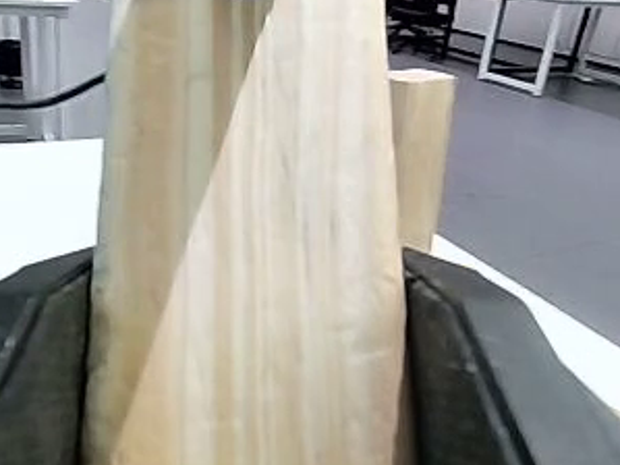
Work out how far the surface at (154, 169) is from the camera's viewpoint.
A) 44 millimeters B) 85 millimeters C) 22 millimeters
B)
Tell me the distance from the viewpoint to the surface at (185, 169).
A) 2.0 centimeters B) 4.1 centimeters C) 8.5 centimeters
C)
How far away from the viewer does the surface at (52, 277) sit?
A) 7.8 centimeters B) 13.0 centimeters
A)
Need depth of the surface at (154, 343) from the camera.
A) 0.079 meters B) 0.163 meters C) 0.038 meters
A)
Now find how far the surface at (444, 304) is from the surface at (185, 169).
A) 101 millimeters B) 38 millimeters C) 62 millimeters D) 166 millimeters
B)
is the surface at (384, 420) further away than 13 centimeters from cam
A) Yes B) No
B)
